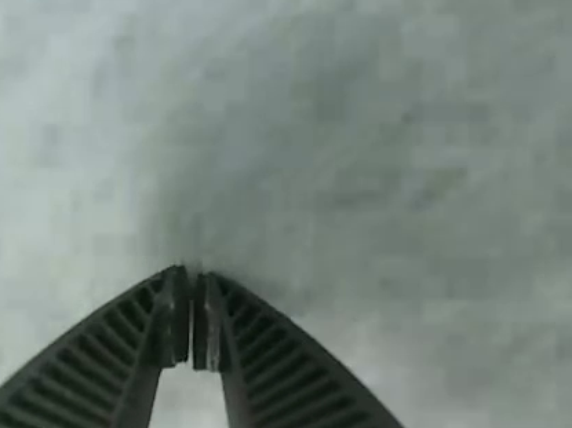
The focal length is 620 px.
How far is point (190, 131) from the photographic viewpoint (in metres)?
0.128

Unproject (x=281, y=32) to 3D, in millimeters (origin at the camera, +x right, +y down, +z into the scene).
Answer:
(-1, -36, 122)

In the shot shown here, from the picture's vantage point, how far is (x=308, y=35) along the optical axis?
122mm

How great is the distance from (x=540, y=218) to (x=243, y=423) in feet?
0.235

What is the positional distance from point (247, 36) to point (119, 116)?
32mm

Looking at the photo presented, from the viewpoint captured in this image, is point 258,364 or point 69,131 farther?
point 69,131

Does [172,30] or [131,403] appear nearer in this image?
[131,403]

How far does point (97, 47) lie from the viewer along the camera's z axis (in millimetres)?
126

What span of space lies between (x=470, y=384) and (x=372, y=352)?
20mm

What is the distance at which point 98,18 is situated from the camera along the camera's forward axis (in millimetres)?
124

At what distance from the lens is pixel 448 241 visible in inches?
5.10

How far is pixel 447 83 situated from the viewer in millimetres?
122

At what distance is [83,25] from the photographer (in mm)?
125

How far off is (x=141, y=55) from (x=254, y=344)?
0.206ft

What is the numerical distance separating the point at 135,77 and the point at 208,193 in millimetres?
29

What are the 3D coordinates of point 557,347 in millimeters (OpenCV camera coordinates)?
(53, 26, 133)

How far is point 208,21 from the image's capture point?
0.402 feet

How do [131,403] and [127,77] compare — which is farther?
[127,77]

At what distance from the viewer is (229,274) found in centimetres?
13.4

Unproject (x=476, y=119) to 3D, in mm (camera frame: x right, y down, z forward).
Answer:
(36, -18, 124)

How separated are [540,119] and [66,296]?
10.5 cm
